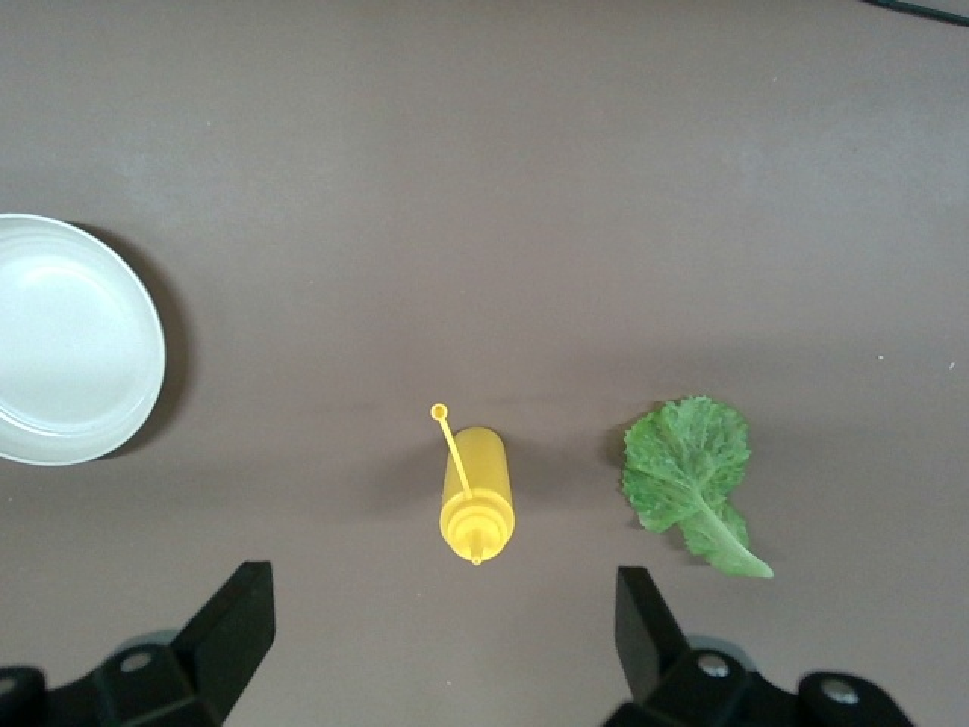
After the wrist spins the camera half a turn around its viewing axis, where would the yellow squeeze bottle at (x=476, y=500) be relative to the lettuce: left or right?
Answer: right
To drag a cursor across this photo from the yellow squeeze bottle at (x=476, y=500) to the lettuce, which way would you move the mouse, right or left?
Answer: right
